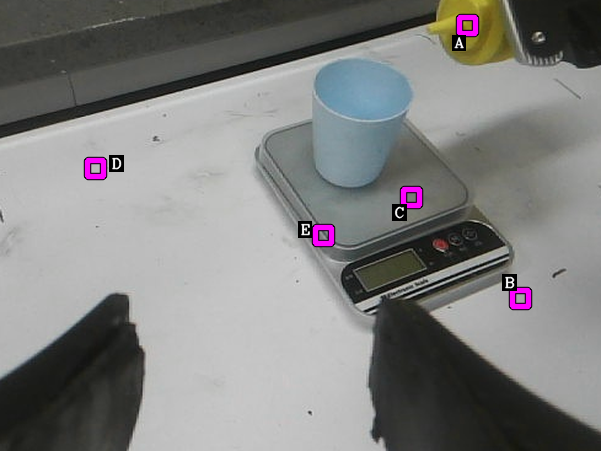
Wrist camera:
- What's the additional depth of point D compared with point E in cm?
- About 7.7 centimeters.
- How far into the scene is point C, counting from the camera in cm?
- About 49.5 centimeters.
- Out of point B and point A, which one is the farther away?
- Point B.
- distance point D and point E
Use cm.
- About 22.6 centimeters.
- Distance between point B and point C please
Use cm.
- About 11.3 centimeters.
